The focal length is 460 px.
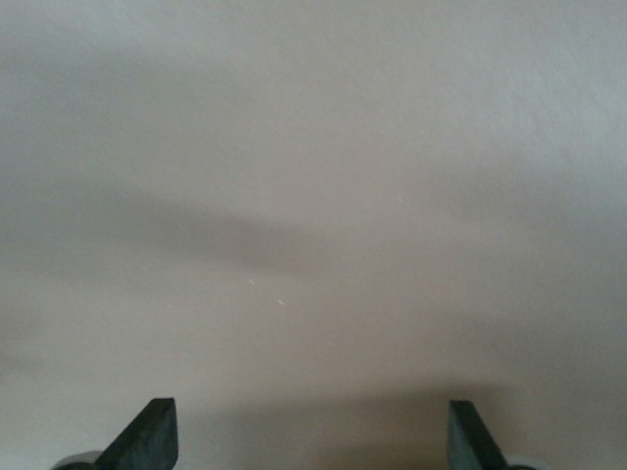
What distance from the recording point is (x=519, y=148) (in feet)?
0.927

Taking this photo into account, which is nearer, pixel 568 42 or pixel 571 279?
pixel 568 42

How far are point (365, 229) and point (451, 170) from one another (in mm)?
67

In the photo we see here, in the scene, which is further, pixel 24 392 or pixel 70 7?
pixel 24 392

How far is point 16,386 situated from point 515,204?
0.394 meters

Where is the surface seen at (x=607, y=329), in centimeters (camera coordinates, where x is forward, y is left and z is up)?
(31.6, -21.2, -6.8)

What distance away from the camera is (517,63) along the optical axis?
268 mm

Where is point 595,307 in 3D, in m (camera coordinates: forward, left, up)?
(0.311, -0.200, -0.052)

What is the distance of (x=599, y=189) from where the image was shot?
0.286 meters

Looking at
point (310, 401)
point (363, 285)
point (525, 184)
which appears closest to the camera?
point (525, 184)

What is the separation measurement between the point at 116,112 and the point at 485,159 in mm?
231

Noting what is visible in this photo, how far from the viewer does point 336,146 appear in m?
0.290

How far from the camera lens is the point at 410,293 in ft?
1.042

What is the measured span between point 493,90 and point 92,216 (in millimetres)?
270

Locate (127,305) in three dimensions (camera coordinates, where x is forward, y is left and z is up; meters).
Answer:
(0.335, 0.133, -0.051)

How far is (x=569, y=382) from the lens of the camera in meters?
0.331

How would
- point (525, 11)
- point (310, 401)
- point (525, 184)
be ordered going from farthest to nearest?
point (310, 401), point (525, 184), point (525, 11)

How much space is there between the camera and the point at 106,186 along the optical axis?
30.9 cm

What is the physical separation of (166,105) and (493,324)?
263 mm

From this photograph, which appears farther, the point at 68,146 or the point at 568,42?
the point at 68,146

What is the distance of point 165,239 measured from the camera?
0.317 meters

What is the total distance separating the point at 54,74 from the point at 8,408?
26.2 centimetres

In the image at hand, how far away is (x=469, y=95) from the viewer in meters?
0.275
